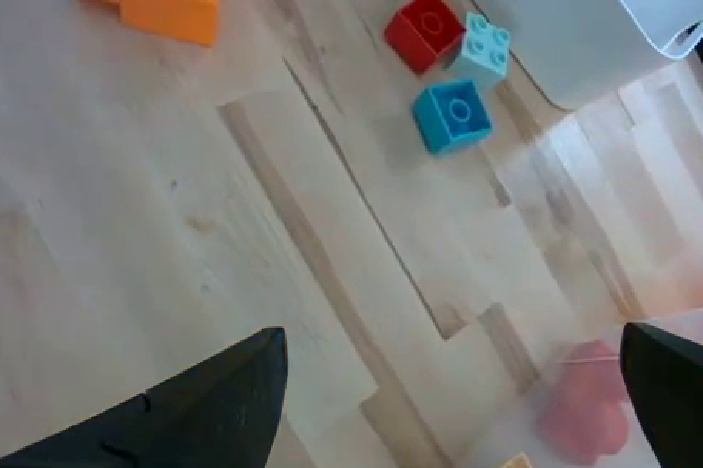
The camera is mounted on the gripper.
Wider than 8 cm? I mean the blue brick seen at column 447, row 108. nope
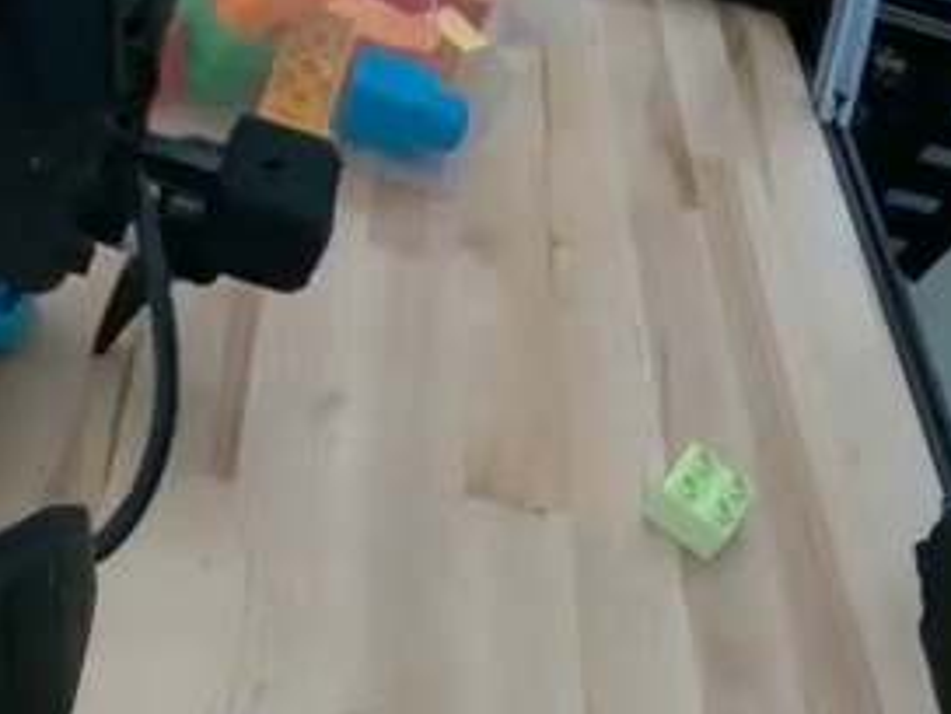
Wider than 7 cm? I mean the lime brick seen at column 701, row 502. nope
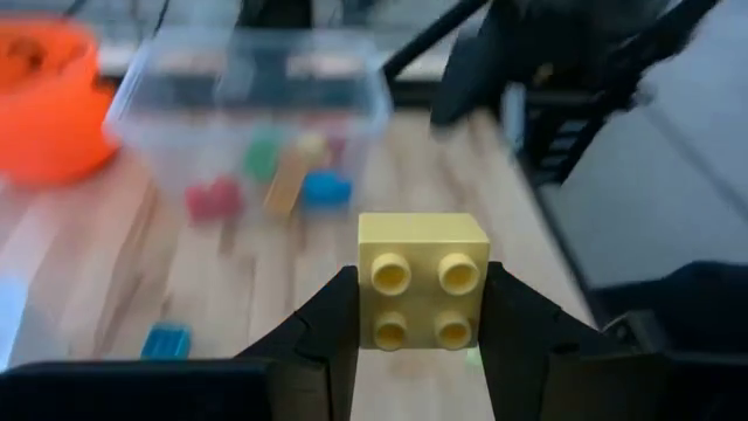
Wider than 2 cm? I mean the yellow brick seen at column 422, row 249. yep
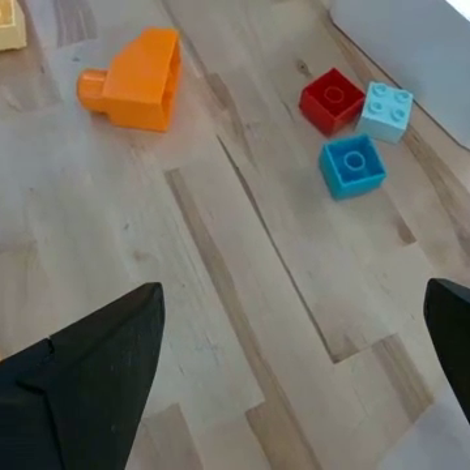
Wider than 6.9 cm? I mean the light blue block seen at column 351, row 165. nope
